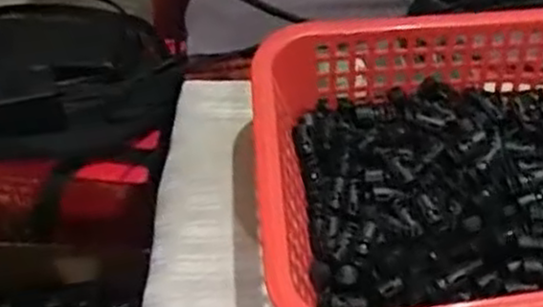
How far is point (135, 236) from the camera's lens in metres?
0.819

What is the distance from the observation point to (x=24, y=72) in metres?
0.787

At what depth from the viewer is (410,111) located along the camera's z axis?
495mm

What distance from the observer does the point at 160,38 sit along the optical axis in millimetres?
874

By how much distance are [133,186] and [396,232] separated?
390 mm

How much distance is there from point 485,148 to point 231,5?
241 mm

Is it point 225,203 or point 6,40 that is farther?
point 6,40

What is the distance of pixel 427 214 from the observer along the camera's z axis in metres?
0.440

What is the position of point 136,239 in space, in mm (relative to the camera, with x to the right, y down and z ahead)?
(-141, 91, 822)

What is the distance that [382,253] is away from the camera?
42.6 cm

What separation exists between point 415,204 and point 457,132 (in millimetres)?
62

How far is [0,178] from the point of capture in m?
0.779

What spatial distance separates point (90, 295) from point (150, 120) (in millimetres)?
234

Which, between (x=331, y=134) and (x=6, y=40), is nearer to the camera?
(x=331, y=134)

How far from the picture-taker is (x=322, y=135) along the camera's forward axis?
0.480 meters

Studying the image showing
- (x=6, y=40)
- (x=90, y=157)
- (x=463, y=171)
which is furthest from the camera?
(x=6, y=40)

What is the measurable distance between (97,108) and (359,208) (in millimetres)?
419

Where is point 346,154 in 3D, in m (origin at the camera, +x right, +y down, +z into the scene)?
(0.047, 0.001, 0.474)

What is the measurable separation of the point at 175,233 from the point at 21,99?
1.120 feet

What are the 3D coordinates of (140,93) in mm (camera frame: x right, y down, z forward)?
(-134, -62, 798)

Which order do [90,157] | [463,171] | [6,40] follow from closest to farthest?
[463,171]
[90,157]
[6,40]

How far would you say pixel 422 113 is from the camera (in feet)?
1.607
